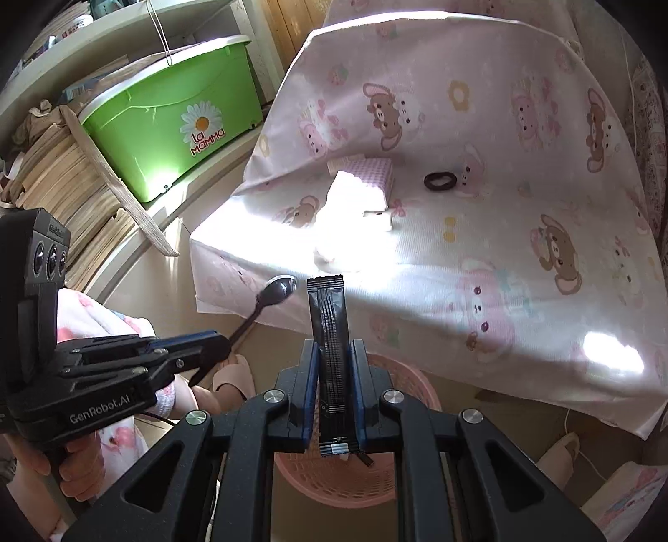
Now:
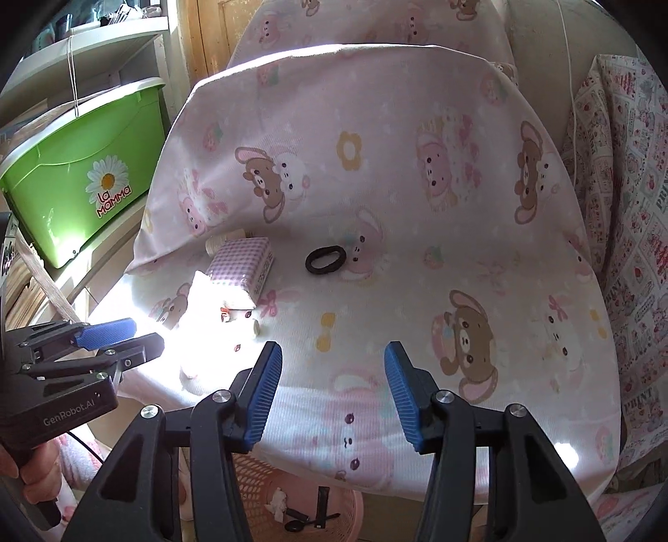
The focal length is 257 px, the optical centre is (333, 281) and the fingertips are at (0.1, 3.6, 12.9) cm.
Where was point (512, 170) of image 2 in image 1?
[583, 126]
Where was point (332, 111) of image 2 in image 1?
[443, 63]
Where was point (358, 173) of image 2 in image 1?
[466, 114]
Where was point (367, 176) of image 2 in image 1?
[474, 117]
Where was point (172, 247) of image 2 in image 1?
[289, 168]
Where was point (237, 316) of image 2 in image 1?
[369, 216]
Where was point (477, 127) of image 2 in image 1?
[555, 89]
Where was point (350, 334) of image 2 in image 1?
[470, 232]
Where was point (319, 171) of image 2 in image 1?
[432, 110]
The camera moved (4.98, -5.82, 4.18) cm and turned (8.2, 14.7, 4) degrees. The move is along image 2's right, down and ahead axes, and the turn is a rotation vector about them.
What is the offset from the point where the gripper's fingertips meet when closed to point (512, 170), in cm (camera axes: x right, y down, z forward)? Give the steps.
Same point in image 1: (583, 126)
Lens distortion: too large to triangulate
Depth ~ 17.5 cm
Right of the camera ~ 16.2 cm
Down from the camera ~ -10.1 cm
Offset = (right, down, depth) - fingertips = (16.2, -10.1, 17.5) - (0.1, 3.6, 12.9) = (16.1, -13.7, 4.6) cm
Between the fingers? no
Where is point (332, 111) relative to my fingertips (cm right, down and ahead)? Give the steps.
Same point in image 1: (443, 63)
Lens distortion: too large to triangulate
Depth ~ 18.4 cm
Right of the camera ~ 0.0 cm
Down from the camera ~ -14.5 cm
Offset = (right, down, depth) - fingertips = (0.0, -14.5, 18.4) - (0.1, 3.6, 12.9) = (-0.1, -18.1, 5.5) cm
Between the fingers? no
